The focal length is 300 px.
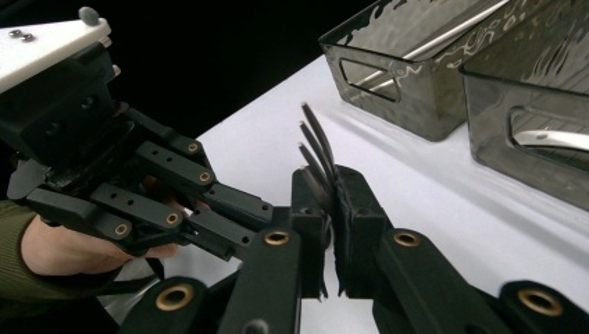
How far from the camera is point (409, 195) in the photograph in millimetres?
226

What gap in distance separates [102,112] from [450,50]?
0.22 metres

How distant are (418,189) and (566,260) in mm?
91

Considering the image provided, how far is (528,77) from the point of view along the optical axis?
0.21 metres

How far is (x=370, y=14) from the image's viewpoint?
1.106 ft

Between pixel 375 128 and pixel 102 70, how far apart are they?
231 mm

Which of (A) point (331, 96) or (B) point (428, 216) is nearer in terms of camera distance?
(B) point (428, 216)

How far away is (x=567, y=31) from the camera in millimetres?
209

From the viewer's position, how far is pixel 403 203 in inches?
8.79

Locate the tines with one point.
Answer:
(316,149)

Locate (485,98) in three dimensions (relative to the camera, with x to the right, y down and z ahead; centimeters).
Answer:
(11.2, -4.1, 17.4)

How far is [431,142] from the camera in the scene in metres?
0.25

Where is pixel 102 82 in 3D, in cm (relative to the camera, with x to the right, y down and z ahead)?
(-10.0, -4.5, 15.6)

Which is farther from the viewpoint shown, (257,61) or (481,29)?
(257,61)

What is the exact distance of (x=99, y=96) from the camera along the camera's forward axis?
0.16 metres

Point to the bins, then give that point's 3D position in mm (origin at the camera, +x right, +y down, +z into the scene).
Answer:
(445,84), at (111, -61, 219)

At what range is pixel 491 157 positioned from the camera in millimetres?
203

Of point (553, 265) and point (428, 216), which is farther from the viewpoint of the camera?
point (428, 216)

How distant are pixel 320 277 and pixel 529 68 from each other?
22.9cm
